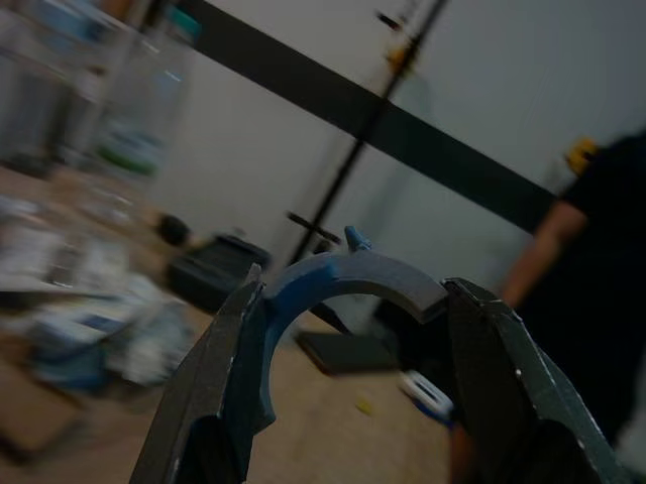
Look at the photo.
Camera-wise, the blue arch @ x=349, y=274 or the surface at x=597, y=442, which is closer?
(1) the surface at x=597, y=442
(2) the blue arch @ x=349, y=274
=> 1
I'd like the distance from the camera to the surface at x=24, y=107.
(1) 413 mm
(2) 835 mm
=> 1
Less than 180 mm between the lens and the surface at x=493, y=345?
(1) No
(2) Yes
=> 2
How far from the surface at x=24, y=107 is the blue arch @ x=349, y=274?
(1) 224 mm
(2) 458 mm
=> 2
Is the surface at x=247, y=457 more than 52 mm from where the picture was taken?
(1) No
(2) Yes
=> 2
